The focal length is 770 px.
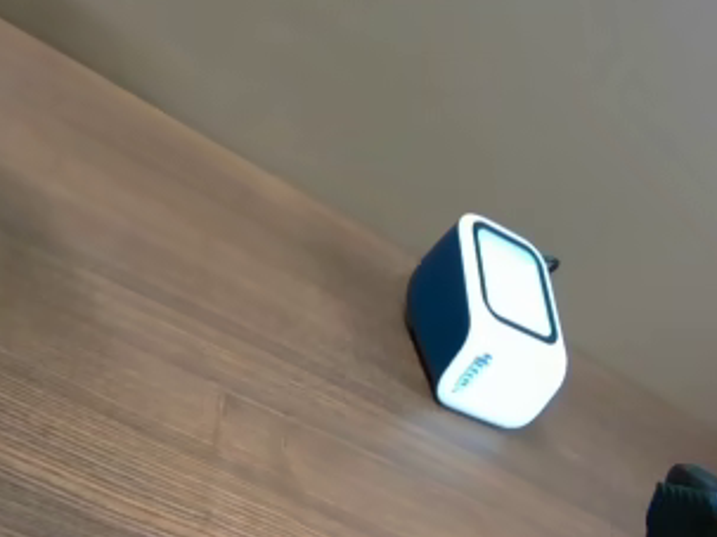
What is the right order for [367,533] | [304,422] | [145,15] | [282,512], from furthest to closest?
[145,15] → [304,422] → [367,533] → [282,512]

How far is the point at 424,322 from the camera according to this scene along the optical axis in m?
0.549

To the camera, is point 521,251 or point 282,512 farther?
point 521,251

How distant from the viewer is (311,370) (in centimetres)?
45.4

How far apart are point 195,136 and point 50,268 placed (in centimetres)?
24.9

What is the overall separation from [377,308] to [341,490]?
0.194m

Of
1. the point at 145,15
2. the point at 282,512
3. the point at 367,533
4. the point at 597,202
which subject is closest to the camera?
the point at 282,512

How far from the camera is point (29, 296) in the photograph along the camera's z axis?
352mm

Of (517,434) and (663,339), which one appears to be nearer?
(517,434)

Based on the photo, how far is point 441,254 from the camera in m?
0.554

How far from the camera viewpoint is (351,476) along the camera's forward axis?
0.403 metres

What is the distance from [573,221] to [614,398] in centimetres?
16.4

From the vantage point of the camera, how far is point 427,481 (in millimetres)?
442

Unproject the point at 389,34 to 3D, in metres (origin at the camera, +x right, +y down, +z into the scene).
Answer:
(0.022, -0.178, 0.582)

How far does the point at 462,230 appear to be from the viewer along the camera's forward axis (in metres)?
0.544

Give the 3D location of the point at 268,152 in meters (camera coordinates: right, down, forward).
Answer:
(-0.076, -0.096, 0.630)

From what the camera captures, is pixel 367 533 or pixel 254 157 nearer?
pixel 367 533

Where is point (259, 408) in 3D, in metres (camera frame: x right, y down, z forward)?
(-0.052, 0.072, 0.398)

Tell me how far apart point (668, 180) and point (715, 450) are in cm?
28.0

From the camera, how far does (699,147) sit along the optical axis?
0.649 meters

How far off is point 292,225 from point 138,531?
0.319m

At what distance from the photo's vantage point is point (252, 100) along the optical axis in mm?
604

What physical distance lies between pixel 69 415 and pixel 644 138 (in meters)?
0.507
